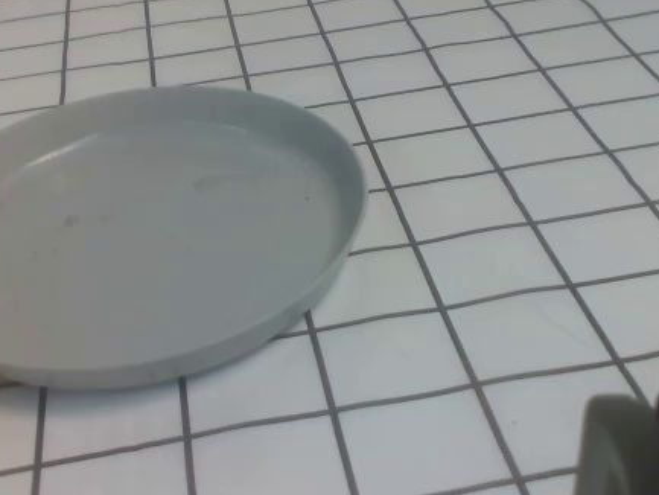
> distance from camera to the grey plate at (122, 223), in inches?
16 in
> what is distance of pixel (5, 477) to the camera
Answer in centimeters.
30 cm
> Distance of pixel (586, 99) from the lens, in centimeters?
49 cm
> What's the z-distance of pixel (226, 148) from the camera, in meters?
0.45 m
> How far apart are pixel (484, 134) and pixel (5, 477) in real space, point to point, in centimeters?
28 cm
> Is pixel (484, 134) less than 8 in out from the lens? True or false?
false
